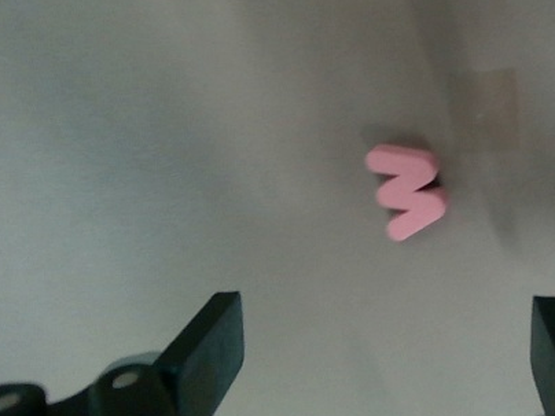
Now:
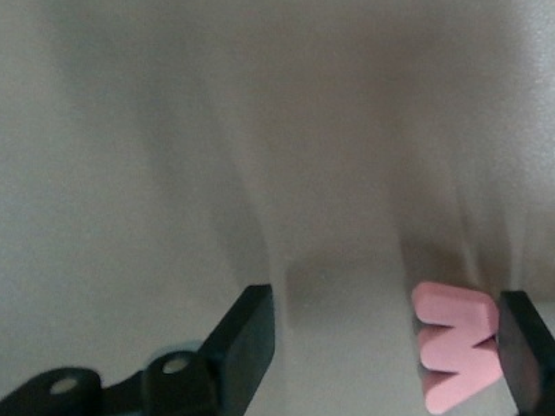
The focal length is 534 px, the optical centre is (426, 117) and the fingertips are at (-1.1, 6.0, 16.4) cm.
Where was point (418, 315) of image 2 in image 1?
[369, 168]
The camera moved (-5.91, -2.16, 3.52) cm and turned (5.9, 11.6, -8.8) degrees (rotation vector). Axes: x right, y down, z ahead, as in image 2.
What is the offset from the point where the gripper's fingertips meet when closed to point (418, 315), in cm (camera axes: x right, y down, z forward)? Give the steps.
In image 1: (369, 168)
Lens distortion: small
With the camera's turn undone = (369, 168) rotated by (-5.9, -11.6, 8.8) degrees = (242, 209)
Shift in x = 242 - 418 = -176 px
Pixels from centre = 242 - 426 = -184 px
Depth = (focal length × move right - pixels from centre × move ahead) / shift = (534 × (-5.91) - (-184) × 3.52) / (-176) = (-3155.94 - (-647.68)) / (-176) = -2508.26 / (-176) = 14.3 cm
Right of the camera = (x - centre x) × depth / focal length = (418 - 426) × 14.3 / 534 = -0.2 cm
Down from the camera = (y - centre y) × depth / focal length = (315 - 117) × 14.3 / 534 = 5.3 cm
From the fingertips = (right, down, depth) - fingertips = (-0.2, 5.3, 14.3) - (-1.1, 6.0, 16.4) = (0.9, -0.7, -2.1) cm
Would closing now pinch that exact spot? yes
